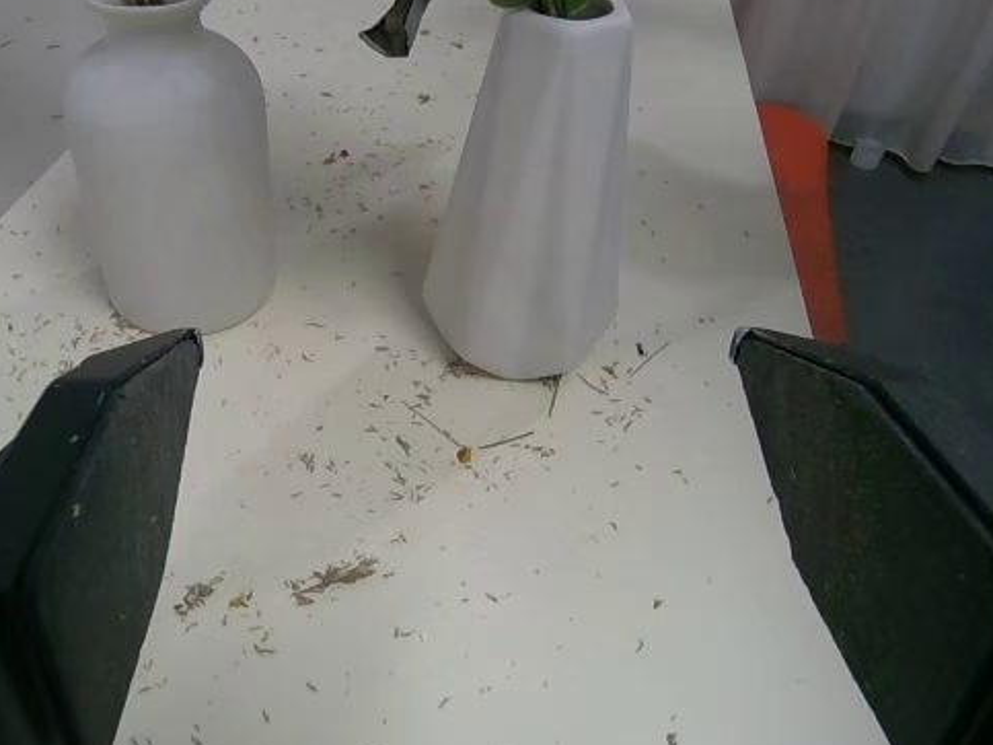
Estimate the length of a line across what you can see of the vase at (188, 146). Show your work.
Physical size ≈ 6.9 cm
Edge pixels: (73, 155), (266, 141)
Size in the image = √((266 - 73)² + (155 - 141)²) = 194 px
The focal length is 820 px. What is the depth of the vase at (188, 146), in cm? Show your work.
Depth = focal length × physical size / size in the image = 820 × 6.9 / 194 = 29.2 cm
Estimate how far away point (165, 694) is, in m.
0.228
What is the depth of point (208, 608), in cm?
24.8
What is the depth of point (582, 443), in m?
0.299
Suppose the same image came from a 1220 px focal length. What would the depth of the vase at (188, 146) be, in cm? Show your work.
Depth = focal length × physical size / size in the image = 1220 × 6.9 / 194 = 43.4 cm
